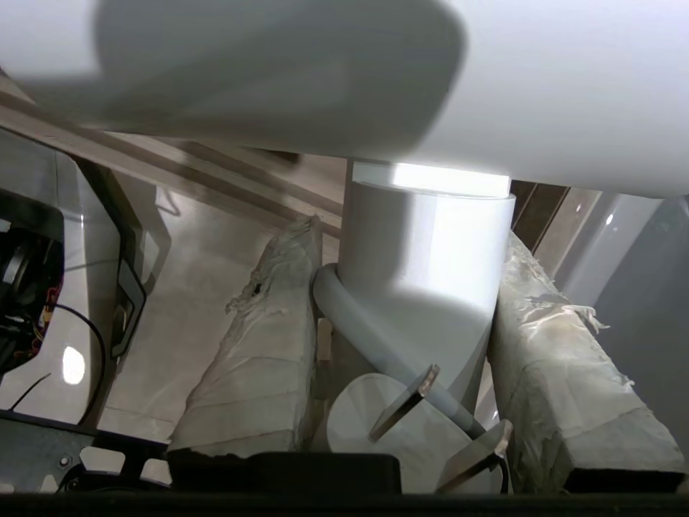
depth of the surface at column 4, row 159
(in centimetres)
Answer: 67.2 cm
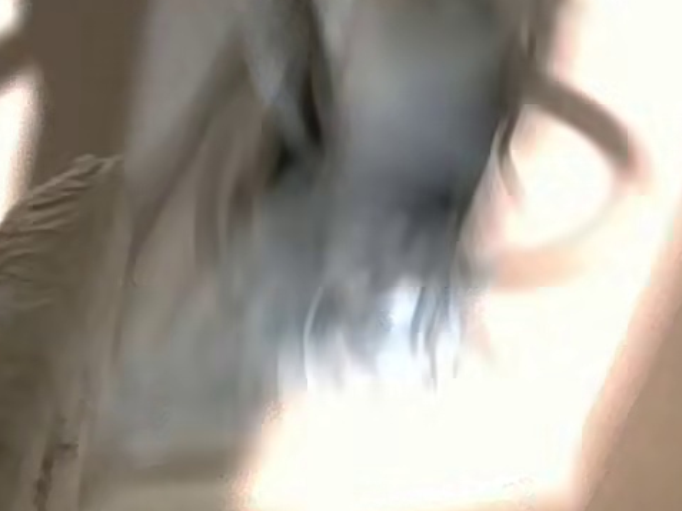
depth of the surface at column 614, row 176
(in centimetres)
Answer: 30.1 cm
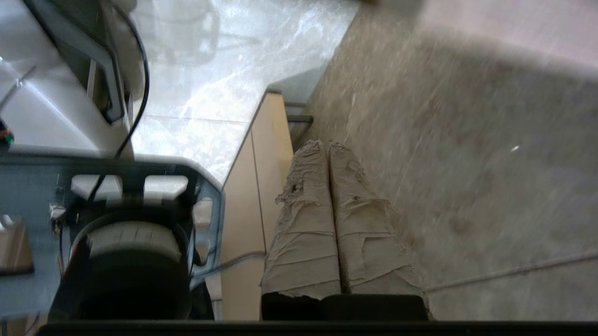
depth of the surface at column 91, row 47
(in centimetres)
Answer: 39.8 cm
